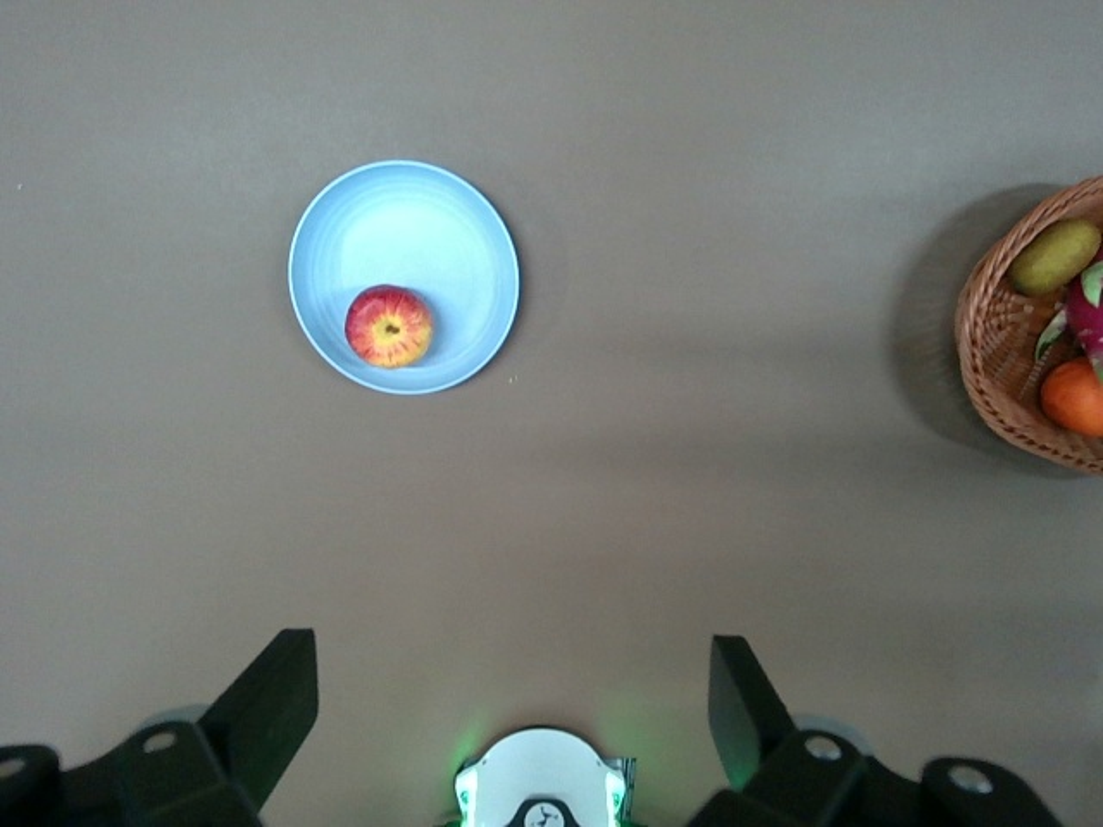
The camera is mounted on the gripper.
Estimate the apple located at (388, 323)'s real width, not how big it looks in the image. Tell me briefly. 7.0 centimeters or so.
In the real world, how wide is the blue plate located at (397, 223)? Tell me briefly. Close to 19.7 centimeters.
